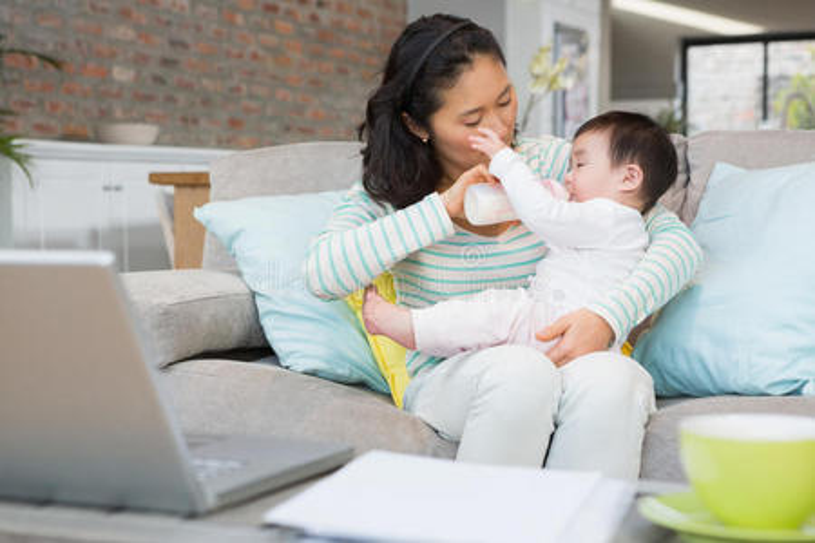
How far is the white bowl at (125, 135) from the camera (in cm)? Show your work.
Edge pixels: (98, 133), (159, 133)
Actual size ≈ 28.4 cm
Size in the image = 159 − 98 = 61 px
Focal length ≈ 1080 px
Distance from the camera = focal length × actual size / size in the image = 1080 × 28.4 / 61 = 502.8 cm
